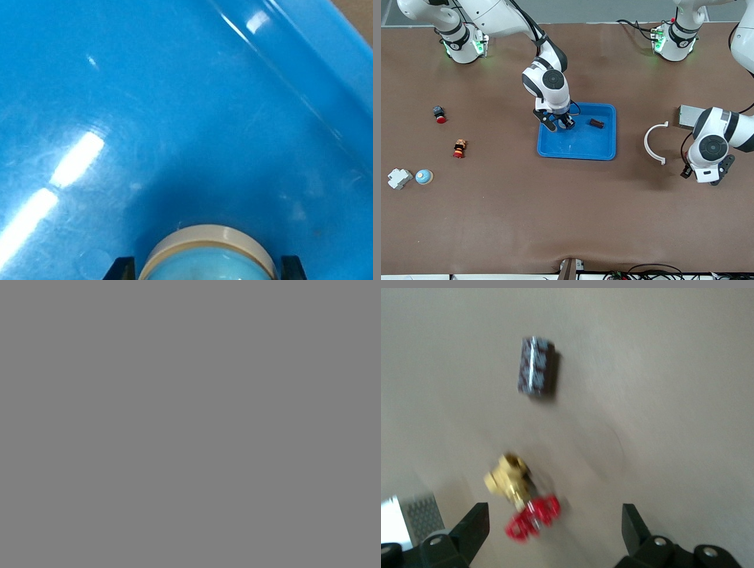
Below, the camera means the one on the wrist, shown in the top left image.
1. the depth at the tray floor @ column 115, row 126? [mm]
around 156 millimetres
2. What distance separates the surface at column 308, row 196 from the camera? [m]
around 0.150 metres
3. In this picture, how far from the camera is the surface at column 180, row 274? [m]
around 0.133 metres
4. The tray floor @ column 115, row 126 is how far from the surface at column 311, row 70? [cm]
around 8.1 centimetres
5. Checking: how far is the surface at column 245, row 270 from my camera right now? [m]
around 0.134 metres
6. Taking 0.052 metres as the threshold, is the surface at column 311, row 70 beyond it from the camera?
yes
